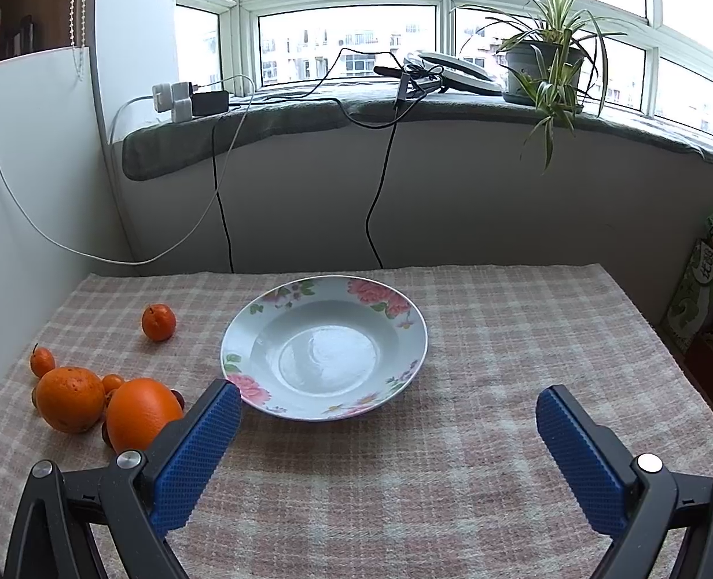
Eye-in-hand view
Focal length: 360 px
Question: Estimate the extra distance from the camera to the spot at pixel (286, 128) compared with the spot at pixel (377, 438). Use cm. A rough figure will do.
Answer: 22 cm.

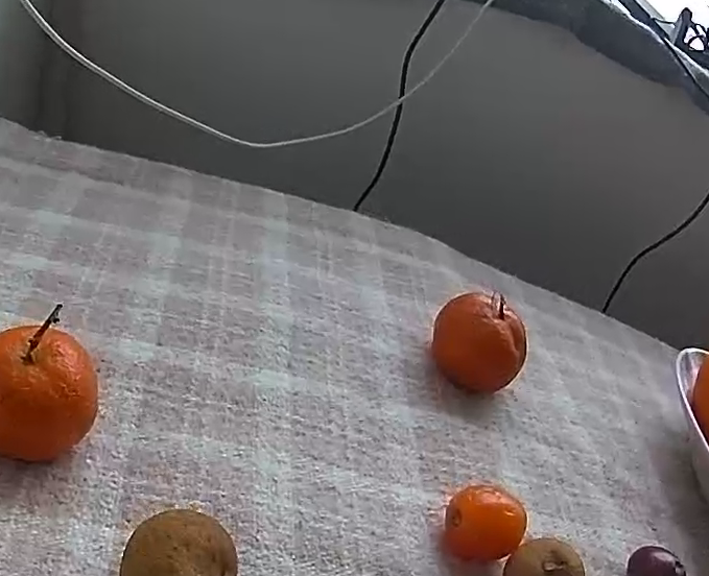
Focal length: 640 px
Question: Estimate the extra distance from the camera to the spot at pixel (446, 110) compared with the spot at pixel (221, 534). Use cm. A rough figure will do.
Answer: 33 cm.

